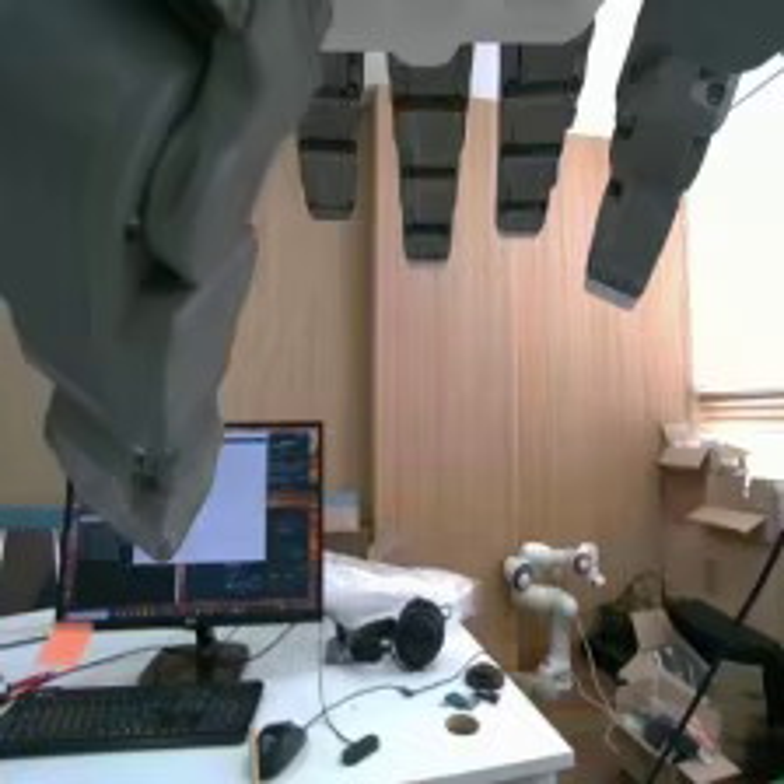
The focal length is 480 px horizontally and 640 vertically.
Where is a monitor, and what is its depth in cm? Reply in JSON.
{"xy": [250, 554], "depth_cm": 101.6}
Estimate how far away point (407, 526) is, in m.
2.58
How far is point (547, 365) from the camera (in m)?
2.94
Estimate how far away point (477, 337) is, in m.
2.77
